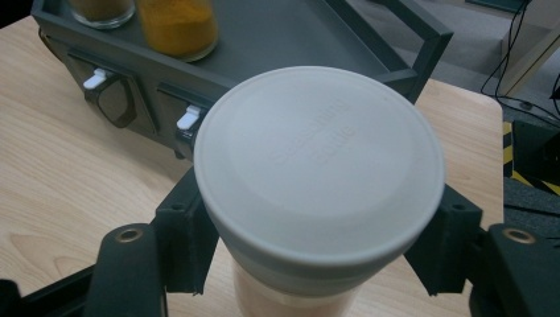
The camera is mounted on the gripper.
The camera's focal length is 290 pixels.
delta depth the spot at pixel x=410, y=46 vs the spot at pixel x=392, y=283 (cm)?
136.5 cm
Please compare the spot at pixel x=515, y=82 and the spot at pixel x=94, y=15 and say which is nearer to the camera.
the spot at pixel x=94, y=15
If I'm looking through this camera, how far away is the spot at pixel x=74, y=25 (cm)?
24.4 cm
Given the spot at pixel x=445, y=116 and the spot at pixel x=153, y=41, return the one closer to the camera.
the spot at pixel x=153, y=41
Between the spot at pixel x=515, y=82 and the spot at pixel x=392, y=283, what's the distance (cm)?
152.5 cm
